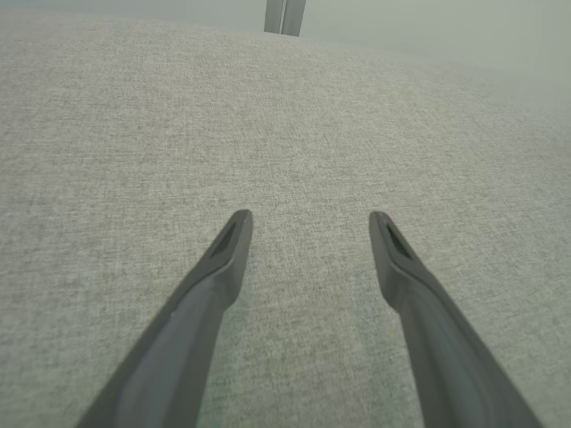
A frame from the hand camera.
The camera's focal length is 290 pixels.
the spot at pixel (x=477, y=145) z distance from camera ... 20cm
spatial distance the spot at pixel (x=345, y=38) to the spot at pixel (x=305, y=394) ... 70cm
sensor-to-spot at pixel (x=305, y=394) distance ... 9cm
straight-line distance the spot at pixel (x=49, y=62) to the spot at pixel (x=273, y=191) ... 17cm
the spot at pixel (x=49, y=62) range from camera ... 18cm
depth of the spot at pixel (x=553, y=68) ... 79cm
